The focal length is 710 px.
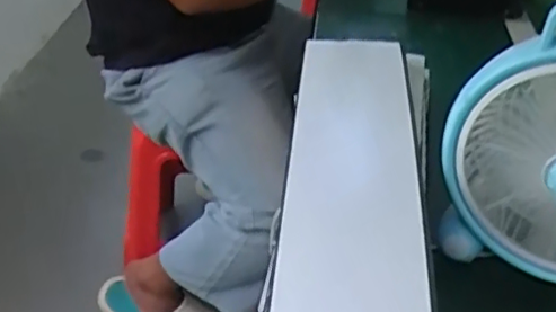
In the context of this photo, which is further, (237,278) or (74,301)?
(74,301)

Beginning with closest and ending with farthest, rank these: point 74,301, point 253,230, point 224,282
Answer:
point 253,230
point 224,282
point 74,301

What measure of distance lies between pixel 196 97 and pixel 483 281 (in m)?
0.720

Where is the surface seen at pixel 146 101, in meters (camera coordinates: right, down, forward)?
(-0.244, -0.100, 1.295)

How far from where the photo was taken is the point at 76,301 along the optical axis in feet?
4.978

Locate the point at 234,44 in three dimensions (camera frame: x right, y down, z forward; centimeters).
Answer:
(-8.7, -21.9, 137.6)

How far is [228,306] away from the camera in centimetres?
135.8

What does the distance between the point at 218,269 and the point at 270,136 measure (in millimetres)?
256

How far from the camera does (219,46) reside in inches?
53.63

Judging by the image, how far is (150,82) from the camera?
4.153 ft

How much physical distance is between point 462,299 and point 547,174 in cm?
12.8

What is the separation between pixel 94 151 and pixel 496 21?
4.079ft

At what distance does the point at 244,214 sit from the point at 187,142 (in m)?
0.202

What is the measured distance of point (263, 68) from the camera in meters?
1.303

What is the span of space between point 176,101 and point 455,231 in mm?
713

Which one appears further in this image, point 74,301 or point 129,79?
point 74,301

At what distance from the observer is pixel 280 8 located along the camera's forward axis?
1.390m

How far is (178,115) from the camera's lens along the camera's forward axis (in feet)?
4.140

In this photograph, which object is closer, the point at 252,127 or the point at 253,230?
the point at 253,230

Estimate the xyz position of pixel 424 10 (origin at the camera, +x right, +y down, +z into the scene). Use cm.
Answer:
(23.6, -23.5, 114.1)

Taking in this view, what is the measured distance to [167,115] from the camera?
4.149 ft

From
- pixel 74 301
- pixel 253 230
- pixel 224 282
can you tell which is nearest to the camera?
pixel 253 230

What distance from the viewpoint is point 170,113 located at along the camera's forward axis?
1.264 metres
